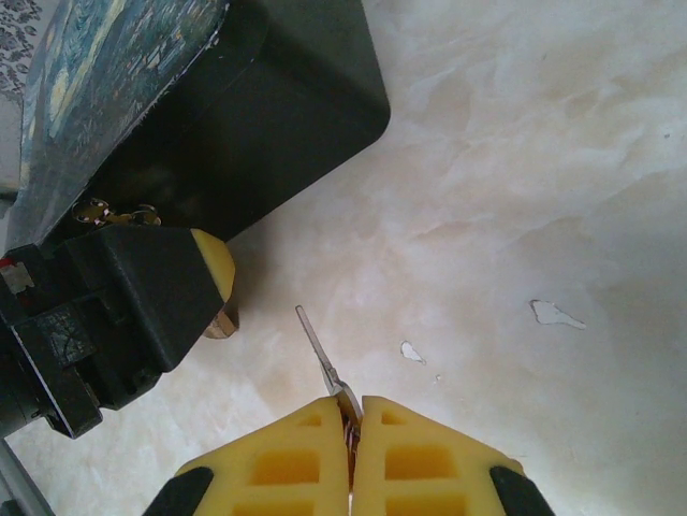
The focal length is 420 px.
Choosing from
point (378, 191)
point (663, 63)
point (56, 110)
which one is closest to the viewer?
point (663, 63)

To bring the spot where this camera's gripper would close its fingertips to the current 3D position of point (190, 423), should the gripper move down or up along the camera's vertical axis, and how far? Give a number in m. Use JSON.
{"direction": "down", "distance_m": 0.060}

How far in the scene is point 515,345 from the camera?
0.443 ft

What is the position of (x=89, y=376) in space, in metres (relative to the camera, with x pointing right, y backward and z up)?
(-0.089, -0.147, -0.040)

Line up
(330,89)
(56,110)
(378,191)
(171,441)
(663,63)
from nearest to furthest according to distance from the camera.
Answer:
1. (663,63)
2. (330,89)
3. (378,191)
4. (56,110)
5. (171,441)

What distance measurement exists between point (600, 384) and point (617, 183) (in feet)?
0.192

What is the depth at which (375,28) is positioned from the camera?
7.89 inches

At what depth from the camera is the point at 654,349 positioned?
0.111 meters

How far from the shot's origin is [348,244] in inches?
7.47

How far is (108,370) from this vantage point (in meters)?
0.150

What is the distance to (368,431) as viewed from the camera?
7.5 cm

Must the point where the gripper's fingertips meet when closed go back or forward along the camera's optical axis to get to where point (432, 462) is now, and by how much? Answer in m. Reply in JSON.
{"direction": "back", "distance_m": 0.021}

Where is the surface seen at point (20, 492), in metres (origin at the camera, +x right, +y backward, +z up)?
(-0.327, -0.424, -0.233)

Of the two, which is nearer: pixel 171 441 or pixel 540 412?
pixel 540 412

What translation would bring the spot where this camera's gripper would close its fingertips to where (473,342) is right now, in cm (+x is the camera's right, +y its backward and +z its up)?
(4.4, -5.1, 0.8)

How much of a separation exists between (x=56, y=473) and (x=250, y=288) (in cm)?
30.8

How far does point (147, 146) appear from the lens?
0.156 m

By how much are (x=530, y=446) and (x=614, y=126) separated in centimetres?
10.0

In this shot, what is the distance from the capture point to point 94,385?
14.8 centimetres

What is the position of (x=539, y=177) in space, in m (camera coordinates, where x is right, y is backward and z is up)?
(0.065, -0.139, 0.028)

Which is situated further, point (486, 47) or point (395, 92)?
point (395, 92)

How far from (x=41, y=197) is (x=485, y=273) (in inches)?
8.61

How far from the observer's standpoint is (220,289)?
7.77 inches

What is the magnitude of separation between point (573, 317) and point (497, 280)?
2.6 centimetres

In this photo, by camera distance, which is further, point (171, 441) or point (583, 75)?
point (171, 441)

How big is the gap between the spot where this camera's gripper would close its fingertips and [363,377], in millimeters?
80

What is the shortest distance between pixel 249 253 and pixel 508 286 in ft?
0.478
